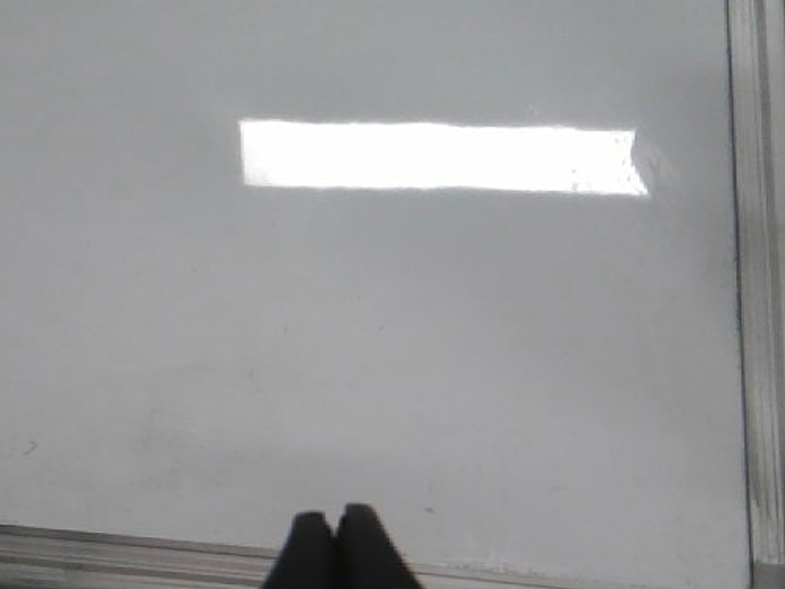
### Estimate how much forward motion is left before the fingertips come level with the whiteboard at [225, 313].
(a) 15.3 cm
(b) 9.4 cm
(a) 15.3 cm

### Is the whiteboard at [225, 313] positioned to the left or right of the gripper in this frame?
(a) right
(b) left
(b) left

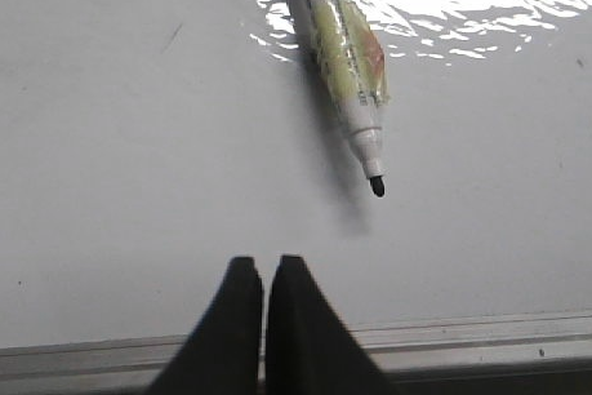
### Estimate how much forward motion is left before the fingertips come level with the whiteboard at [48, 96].
(a) 8.0 cm
(b) 65.8 cm
(c) 32.5 cm
(d) 16.1 cm
(d) 16.1 cm

### Is the uncapped marker positioned to the left or right of the gripper in this frame?
(a) right
(b) left
(a) right

